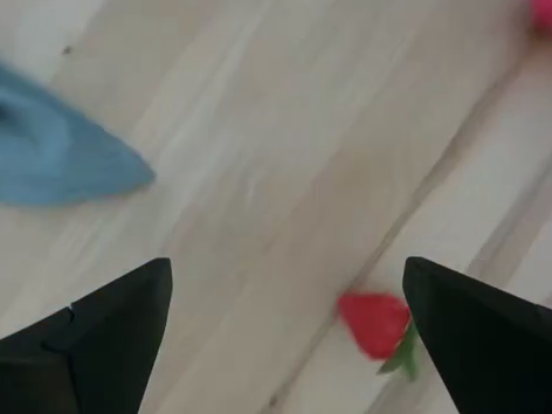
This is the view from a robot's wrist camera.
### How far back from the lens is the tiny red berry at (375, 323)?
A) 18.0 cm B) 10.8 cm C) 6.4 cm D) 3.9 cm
A

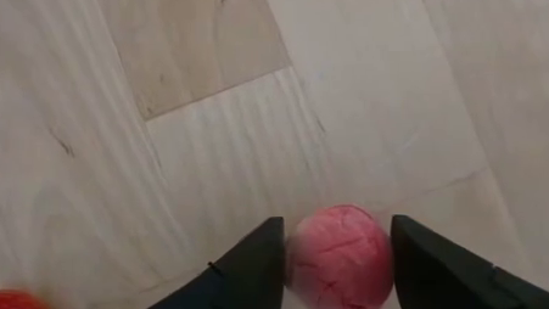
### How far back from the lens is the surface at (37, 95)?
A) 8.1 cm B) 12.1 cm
B

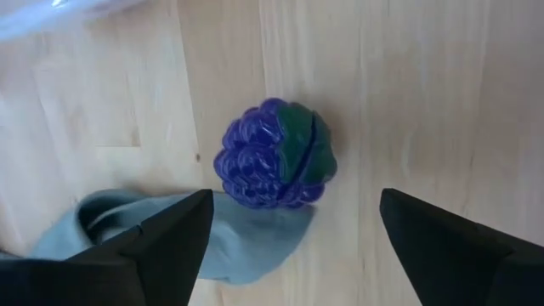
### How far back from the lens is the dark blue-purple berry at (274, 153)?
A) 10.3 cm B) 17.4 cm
A

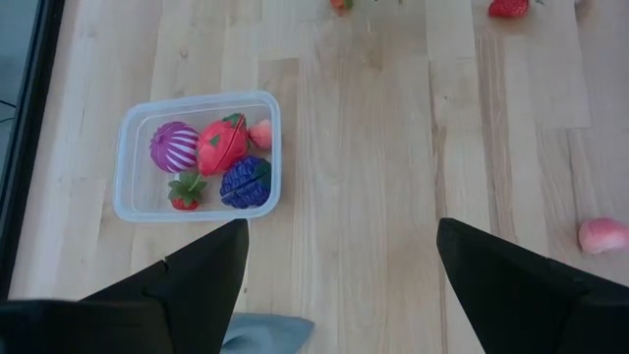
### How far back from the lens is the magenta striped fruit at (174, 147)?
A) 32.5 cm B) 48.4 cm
A

